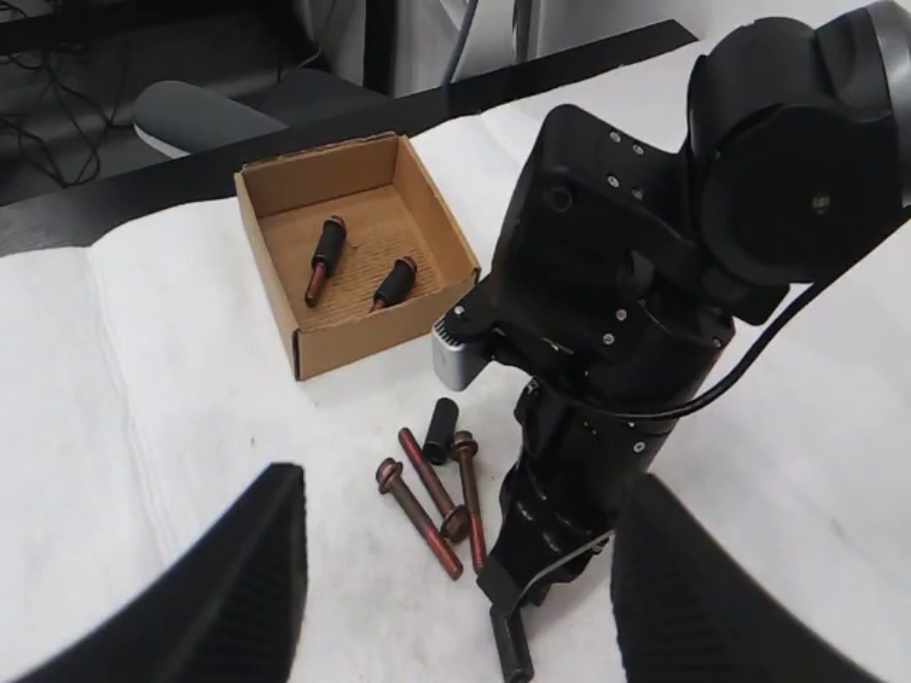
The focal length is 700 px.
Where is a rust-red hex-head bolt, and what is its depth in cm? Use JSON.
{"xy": [463, 454], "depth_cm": 40.5}
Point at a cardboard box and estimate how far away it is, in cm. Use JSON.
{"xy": [372, 181], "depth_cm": 57.5}
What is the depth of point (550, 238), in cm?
24.9
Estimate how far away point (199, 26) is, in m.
1.868
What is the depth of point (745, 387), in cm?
47.9
